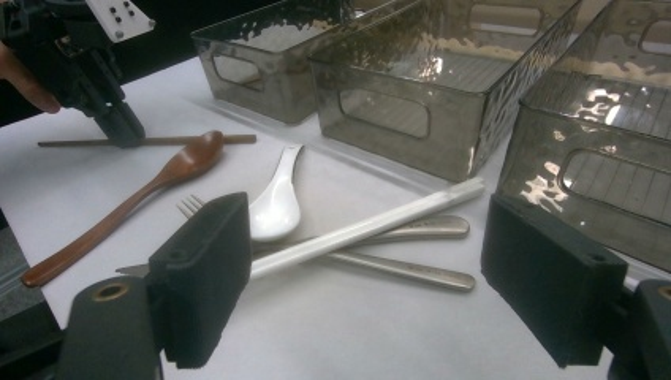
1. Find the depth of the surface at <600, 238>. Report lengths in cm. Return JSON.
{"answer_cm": 20.2}
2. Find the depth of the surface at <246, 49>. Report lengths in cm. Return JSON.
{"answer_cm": 33.3}
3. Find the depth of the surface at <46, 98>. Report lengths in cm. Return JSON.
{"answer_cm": 28.8}
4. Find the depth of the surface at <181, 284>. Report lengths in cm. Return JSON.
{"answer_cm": 6.3}
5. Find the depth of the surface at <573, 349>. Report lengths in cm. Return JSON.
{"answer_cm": 7.2}
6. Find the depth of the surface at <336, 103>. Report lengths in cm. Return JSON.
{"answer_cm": 29.7}
